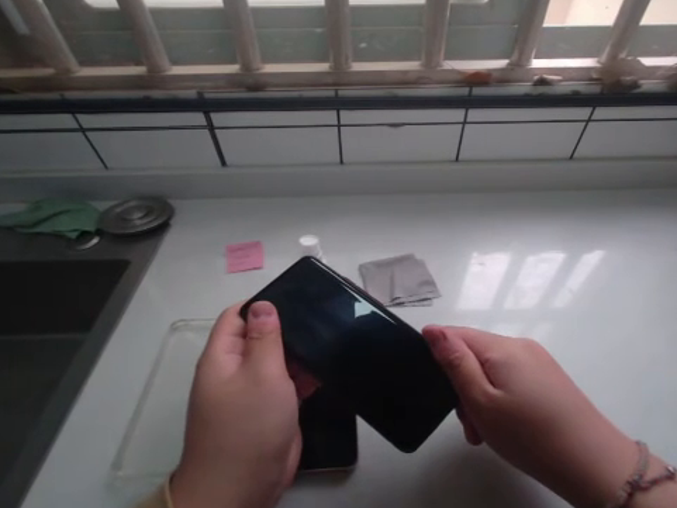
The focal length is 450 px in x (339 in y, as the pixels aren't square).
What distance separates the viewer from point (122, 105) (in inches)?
19.12

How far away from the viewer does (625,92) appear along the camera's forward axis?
1.472ft

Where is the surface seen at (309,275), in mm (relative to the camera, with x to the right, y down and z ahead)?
(-22, 19, 371)

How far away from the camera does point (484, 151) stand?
0.542 metres

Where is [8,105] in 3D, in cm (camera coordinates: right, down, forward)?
(-37.5, -22.2, 49.0)

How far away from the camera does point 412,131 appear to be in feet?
1.679

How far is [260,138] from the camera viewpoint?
0.535 m

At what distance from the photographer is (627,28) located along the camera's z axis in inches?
15.30

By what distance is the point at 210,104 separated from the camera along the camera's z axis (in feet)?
1.579

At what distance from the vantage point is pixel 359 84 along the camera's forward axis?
45.3cm

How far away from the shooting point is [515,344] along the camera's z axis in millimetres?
319
